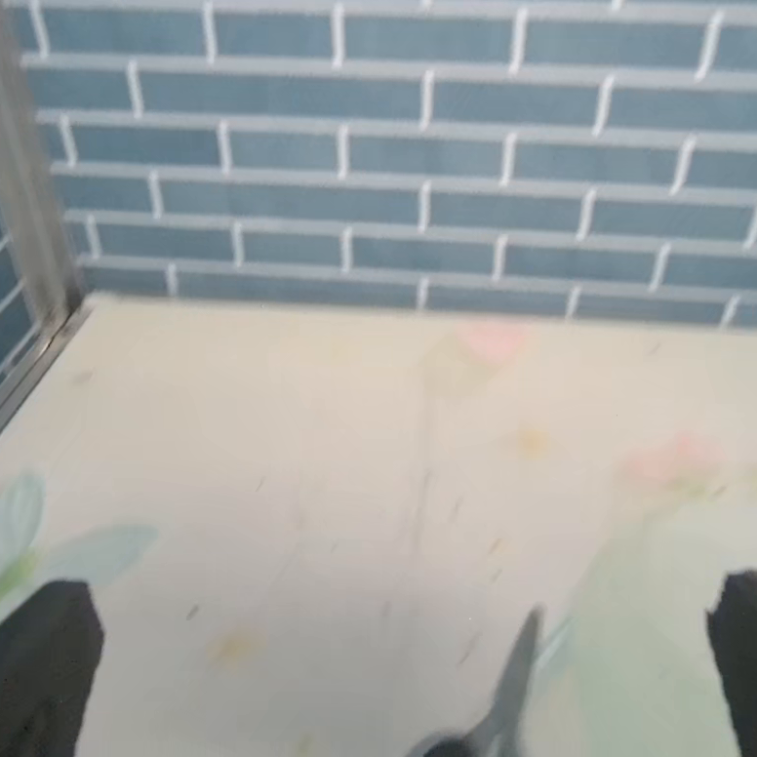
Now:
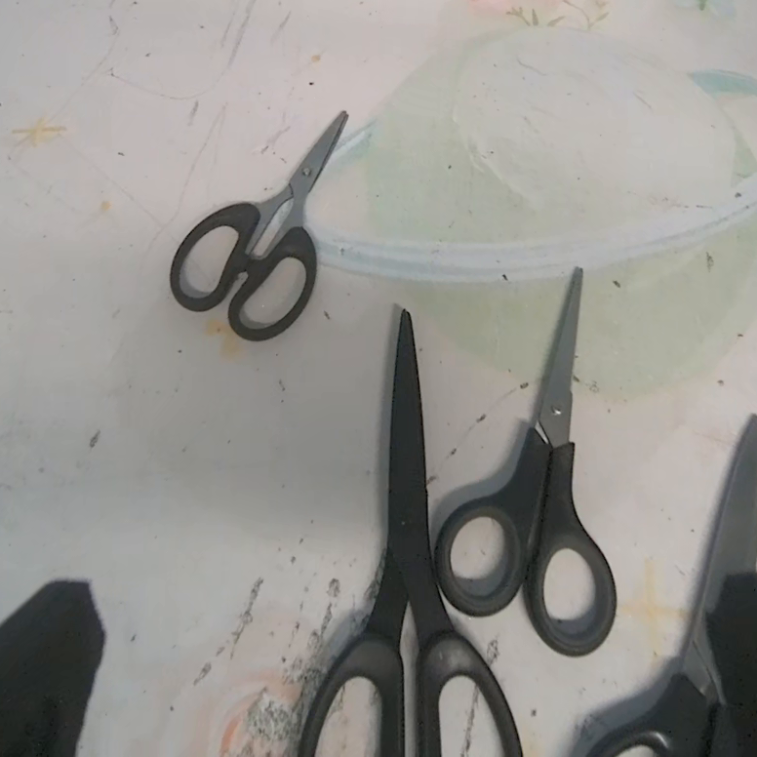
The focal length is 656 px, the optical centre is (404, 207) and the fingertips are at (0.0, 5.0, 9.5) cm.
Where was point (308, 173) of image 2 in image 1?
[514, 690]
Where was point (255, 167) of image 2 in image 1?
[457, 682]
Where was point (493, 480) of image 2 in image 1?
out of view
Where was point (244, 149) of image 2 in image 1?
[442, 658]
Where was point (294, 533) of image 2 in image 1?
out of view
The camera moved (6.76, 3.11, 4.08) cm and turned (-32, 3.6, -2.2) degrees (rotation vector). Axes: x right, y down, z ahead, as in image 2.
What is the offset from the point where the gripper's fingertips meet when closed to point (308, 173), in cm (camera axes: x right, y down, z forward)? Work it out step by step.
Match in image 1: (514, 690)
Lens distortion: small
Without the rotation = (514, 690) rotated by (32, -3.6, 2.2) degrees = (445, 258)
Disparity in x = 445 − 308 = 137 px
Pixels from centre = 445 − 404 = 41 px
Depth = (focal length × move right − pixels from centre × move ahead) / disparity = (656 × 6.76 − 41 × 4.08) / 137 = (4434.56 − 167.28) / 137 = 4267.28 / 137 = 31.1 cm
Right of the camera = (x − centre x) × depth / focal length = (308 − 404) × 31.1 / 656 = -4.6 cm
Down from the camera = (y − centre y) × depth / focal length = (173 − 207) × 31.1 / 656 = -1.6 cm
Offset = (right, down, depth) − fingertips = (-4.6, -1.6, 31.1) − (0.0, 5.0, 9.5) = (-4.6, -6.6, 21.6) cm
Between the fingers? no
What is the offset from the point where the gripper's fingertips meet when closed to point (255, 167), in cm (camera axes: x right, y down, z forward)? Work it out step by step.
Match in image 1: (457, 682)
Lens distortion: small
Without the rotation = (457, 682) rotated by (32, -3.6, 2.2) degrees = (400, 252)
Disparity in x = 400 − 255 = 145 px
Pixels from centre = 400 − 404 = -4 px
Depth = (focal length × move right − pixels from centre × move ahead) / disparity = (656 × 6.76 − (-4) × 4.08) / 145 = (4434.56 − (-16.32)) / 145 = 4450.88 / 145 = 30.7 cm
Right of the camera = (x − centre x) × depth / focal length = (255 − 404) × 30.7 / 656 = -7.0 cm
Down from the camera = (y − centre y) × depth / focal length = (167 − 207) × 30.7 / 656 = -1.9 cm
Offset = (right, down, depth) − fingertips = (-7.0, -1.9, 30.7) − (0.0, 5.0, 9.5) = (-7.0, -6.9, 21.2) cm
Between the fingers? no
